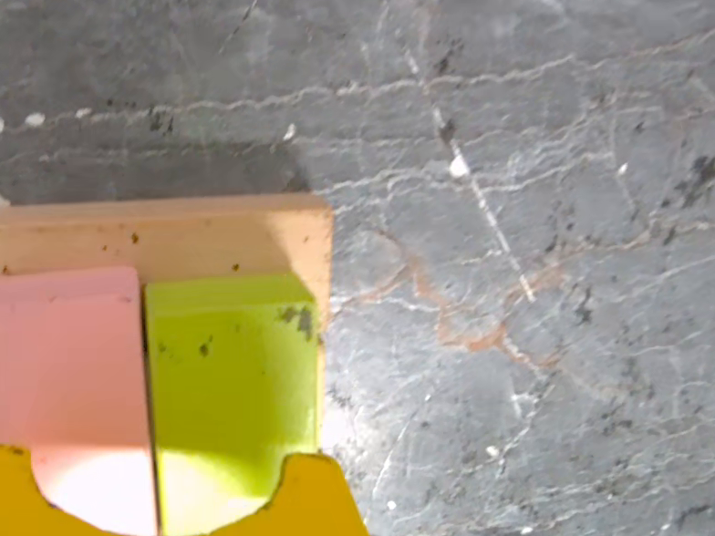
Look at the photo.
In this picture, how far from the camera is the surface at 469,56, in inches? Close to 5.4 in.
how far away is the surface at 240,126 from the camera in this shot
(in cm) Close to 12.4 cm.
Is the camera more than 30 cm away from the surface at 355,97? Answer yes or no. No
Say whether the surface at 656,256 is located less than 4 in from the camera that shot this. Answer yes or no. No
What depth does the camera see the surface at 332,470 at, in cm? Roughly 9.9 cm from the viewpoint.
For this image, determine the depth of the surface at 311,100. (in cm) The camera is 12.8 cm from the surface at 311,100.
